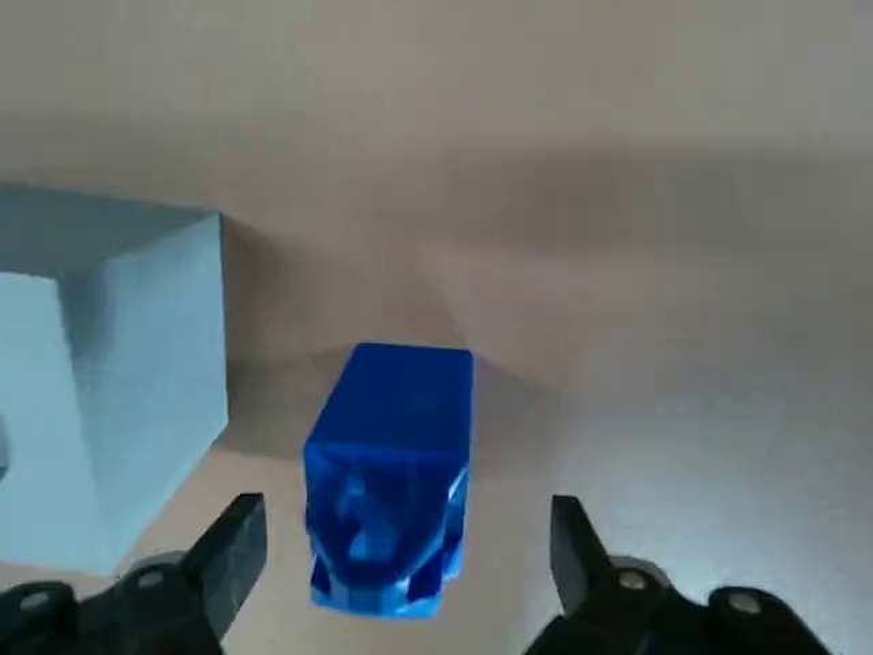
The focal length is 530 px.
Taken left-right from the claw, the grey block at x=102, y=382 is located 7.8cm left.
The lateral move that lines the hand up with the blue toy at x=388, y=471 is 0.4cm left.
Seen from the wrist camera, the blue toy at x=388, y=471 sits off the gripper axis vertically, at 1.8cm up.
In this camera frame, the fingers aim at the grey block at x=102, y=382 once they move up.
